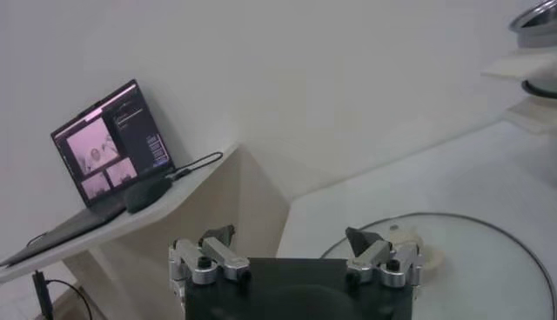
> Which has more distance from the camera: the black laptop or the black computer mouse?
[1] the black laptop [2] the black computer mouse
1
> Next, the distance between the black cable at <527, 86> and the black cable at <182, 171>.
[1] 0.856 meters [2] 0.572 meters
2
